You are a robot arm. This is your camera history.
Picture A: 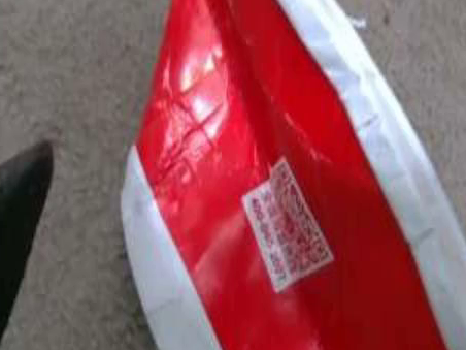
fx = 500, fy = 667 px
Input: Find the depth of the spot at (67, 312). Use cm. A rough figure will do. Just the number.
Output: 14
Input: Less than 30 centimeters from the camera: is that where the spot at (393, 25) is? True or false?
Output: True.
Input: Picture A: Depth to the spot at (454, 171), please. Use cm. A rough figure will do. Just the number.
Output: 19
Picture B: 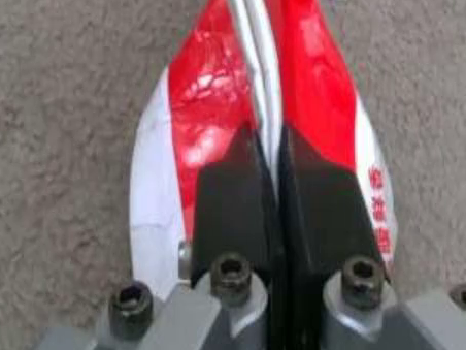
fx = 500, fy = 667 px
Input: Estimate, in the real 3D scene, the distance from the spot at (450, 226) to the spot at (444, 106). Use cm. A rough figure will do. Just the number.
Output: 4
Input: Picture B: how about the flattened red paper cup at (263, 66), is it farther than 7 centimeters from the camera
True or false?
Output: True.
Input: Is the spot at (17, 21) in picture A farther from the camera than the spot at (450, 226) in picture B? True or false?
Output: False.
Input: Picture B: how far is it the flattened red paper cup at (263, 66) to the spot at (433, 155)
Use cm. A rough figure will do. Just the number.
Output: 9
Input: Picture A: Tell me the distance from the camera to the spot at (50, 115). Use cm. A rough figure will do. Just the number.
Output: 15
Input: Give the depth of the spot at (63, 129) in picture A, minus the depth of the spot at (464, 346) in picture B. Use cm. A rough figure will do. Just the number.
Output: 8
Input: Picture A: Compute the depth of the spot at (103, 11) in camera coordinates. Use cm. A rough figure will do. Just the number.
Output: 16
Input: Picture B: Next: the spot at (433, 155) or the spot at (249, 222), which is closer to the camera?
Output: spot at (249, 222)
